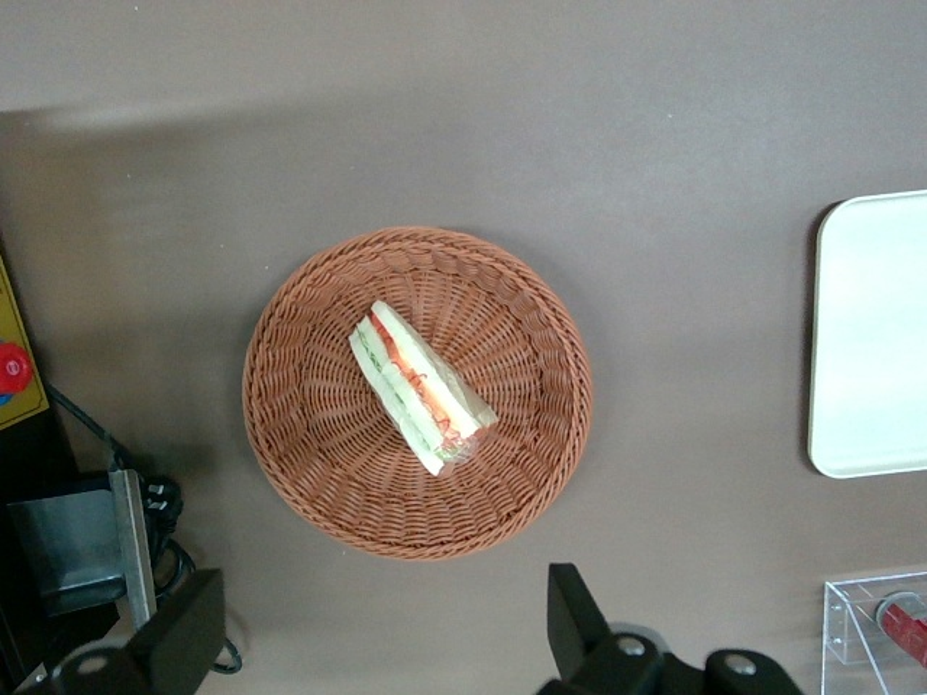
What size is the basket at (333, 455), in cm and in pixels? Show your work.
Physical size ≈ 28.9 cm
Edges: (244, 393), (591, 393)
Size in pixels = 591 - 244 = 347 px
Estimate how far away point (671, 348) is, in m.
0.519
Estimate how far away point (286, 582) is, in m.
0.571
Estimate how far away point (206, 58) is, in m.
0.456
